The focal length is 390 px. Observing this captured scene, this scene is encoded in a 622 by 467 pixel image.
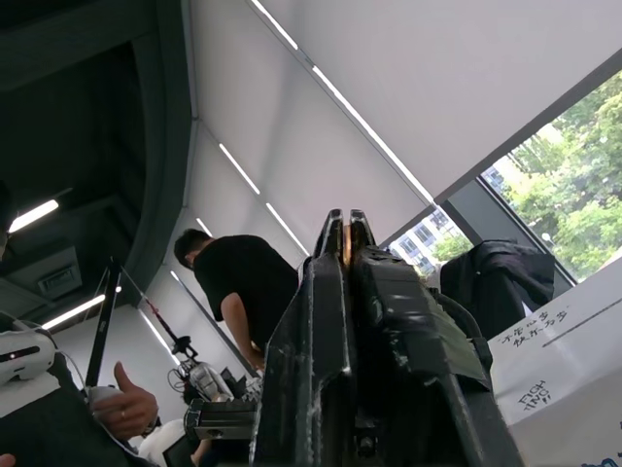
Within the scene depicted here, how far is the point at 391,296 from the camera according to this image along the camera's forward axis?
6.7cm

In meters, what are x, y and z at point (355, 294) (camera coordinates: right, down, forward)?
(0.010, 0.012, 0.075)

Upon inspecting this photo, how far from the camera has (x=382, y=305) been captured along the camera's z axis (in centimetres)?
6.5

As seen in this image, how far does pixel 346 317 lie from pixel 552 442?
0.683 feet

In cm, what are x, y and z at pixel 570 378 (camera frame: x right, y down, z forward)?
(14.2, 7.8, 20.3)

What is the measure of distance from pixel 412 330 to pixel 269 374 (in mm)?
24

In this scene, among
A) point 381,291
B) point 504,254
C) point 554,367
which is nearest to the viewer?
point 381,291

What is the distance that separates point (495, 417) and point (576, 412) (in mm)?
188

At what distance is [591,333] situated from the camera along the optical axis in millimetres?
220

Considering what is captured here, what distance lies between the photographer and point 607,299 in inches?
9.33

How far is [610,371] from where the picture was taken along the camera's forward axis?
0.188 metres

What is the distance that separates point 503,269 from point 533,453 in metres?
0.651

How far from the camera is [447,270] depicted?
3.036 ft

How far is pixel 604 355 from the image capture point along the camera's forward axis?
198mm

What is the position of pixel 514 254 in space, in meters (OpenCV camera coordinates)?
(0.447, 0.046, 0.813)

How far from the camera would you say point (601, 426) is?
0.192 meters

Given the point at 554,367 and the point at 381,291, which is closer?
the point at 381,291

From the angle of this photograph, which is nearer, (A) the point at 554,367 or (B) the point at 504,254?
(A) the point at 554,367

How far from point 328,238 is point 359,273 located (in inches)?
0.59

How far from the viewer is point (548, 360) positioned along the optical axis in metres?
0.229

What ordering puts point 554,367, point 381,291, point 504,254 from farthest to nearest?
1. point 504,254
2. point 554,367
3. point 381,291

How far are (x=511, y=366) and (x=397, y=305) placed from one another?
0.774 feet
